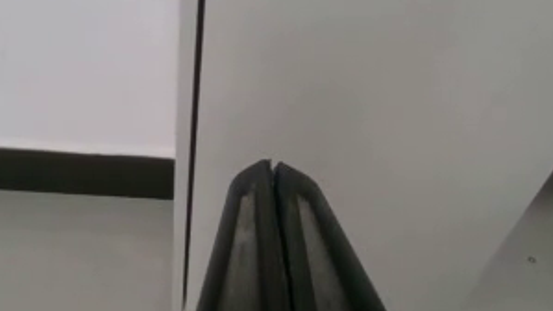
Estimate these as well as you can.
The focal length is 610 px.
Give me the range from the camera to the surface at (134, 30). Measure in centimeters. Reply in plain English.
Close to 56.9 cm.
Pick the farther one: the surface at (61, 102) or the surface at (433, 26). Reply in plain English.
The surface at (61, 102) is more distant.
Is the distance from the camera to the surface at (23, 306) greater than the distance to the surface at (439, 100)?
Yes
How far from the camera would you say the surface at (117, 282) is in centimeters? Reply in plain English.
62.1 cm.
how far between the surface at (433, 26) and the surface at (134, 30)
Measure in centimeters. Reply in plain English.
Somewhere around 34.3 cm.
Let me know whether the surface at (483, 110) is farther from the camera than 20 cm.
Yes
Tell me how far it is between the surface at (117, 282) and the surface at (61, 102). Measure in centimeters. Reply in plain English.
It comes to 19.8 cm.
